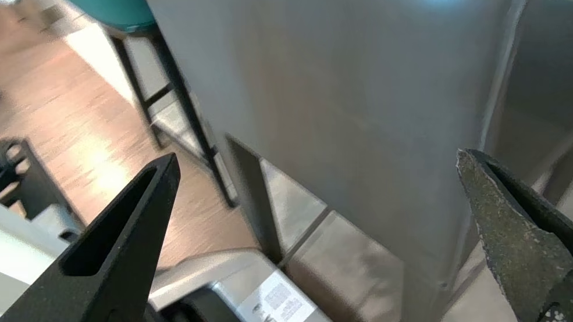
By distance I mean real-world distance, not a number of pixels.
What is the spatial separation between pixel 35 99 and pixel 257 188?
1568 millimetres

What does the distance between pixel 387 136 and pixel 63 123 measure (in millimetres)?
1613

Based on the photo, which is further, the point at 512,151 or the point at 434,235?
the point at 512,151

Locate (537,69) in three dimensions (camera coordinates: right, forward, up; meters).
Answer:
(0.257, 0.379, 0.094)

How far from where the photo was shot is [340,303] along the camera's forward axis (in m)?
0.81

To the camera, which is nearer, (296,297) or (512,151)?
(512,151)

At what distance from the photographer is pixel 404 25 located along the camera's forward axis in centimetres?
15.9

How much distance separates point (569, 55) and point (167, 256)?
3.115 ft

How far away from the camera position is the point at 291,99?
0.917 feet

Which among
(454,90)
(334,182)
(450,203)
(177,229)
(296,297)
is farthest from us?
(177,229)

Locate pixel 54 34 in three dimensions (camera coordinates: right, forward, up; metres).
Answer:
(-1.289, 2.092, 0.705)

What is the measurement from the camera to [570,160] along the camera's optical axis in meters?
0.57

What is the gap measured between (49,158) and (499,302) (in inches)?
58.84

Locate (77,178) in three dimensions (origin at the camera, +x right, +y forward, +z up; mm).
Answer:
(-715, 1275, -61)

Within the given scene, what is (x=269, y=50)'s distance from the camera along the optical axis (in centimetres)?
25.9

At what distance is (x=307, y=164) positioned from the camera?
1.103 ft

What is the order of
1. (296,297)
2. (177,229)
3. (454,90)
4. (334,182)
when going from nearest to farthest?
1. (454,90)
2. (334,182)
3. (296,297)
4. (177,229)

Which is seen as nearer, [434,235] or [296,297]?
[434,235]

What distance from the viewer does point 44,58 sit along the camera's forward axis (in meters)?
1.93

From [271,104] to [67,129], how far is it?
1.45 metres

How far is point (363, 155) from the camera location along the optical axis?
0.25 meters

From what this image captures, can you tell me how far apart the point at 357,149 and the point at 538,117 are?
0.21 meters

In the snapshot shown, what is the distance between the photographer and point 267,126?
1.142 ft
